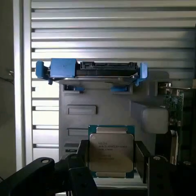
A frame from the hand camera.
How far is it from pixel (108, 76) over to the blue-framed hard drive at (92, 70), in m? It comes to 0.019 metres.
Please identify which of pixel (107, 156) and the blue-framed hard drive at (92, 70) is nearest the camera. The closer one is pixel (107, 156).
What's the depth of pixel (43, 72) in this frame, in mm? I'd say 168 millimetres.
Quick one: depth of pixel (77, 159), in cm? Roughly 10.1 centimetres.
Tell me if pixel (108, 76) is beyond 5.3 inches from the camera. Yes
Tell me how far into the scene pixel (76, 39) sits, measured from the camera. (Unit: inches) It's roughly 12.8 inches from the lens.
